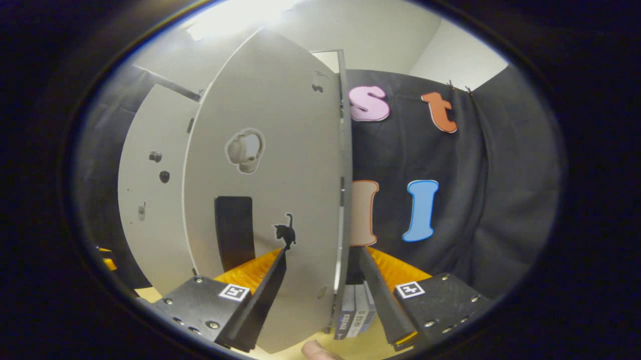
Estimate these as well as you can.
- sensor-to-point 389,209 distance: 0.669 m
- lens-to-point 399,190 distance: 0.661 m
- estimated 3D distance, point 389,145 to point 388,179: 0.177 m
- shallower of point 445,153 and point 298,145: point 298,145
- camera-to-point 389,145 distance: 0.667 m
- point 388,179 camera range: 0.669 m
